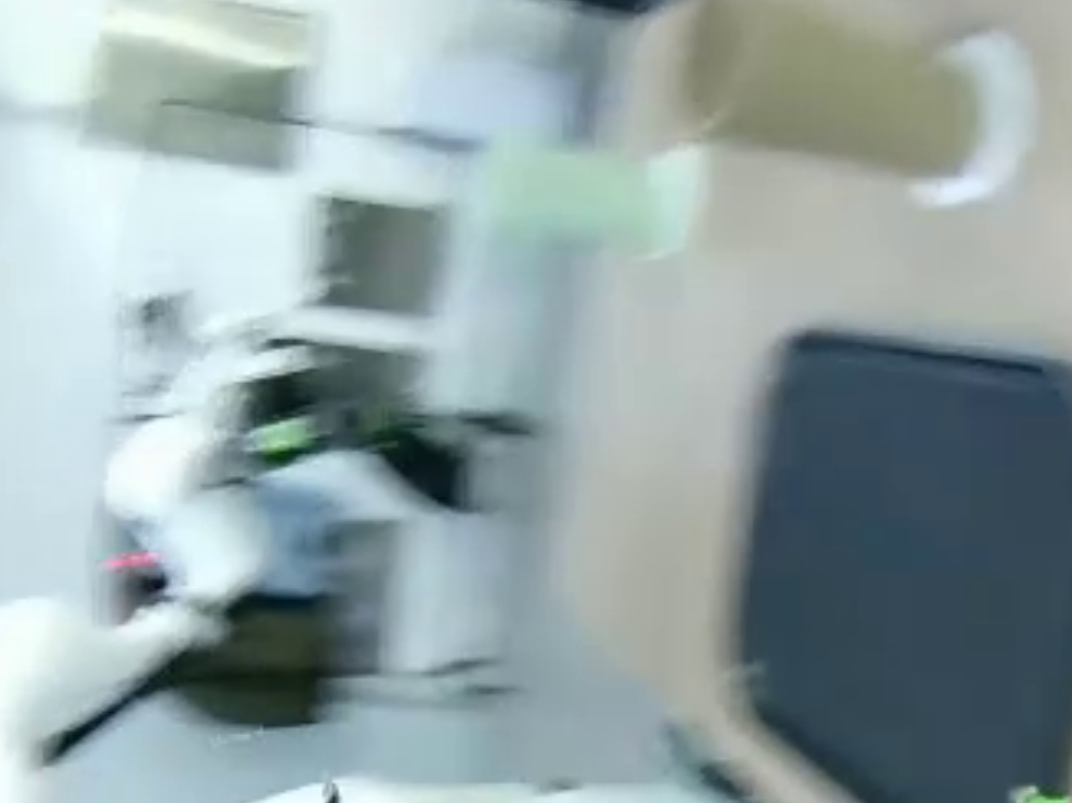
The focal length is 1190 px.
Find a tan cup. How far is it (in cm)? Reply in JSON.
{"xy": [774, 74], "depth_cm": 53.0}
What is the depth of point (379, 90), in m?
4.011
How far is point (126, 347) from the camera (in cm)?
389.4
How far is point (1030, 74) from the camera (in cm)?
56.9
